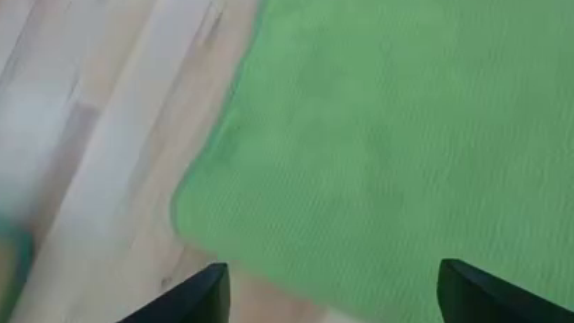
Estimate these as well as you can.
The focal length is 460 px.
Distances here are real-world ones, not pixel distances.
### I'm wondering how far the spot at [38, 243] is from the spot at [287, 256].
16.6cm

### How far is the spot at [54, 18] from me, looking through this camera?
33.2cm

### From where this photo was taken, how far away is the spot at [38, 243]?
26.4cm

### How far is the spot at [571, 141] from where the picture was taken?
15.1cm

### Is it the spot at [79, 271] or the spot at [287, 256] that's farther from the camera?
the spot at [79, 271]

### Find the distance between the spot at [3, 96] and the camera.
33.4cm

